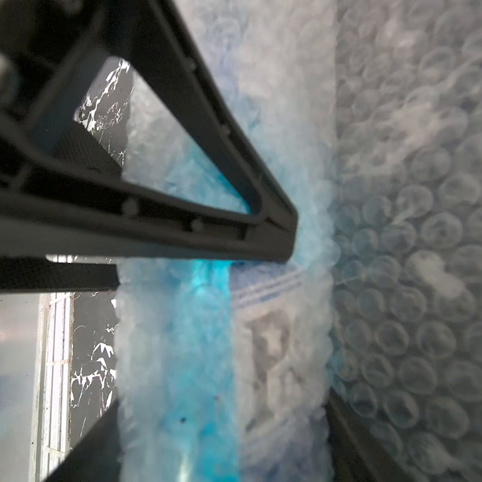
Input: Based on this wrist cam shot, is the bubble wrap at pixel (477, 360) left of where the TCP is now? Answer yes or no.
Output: No
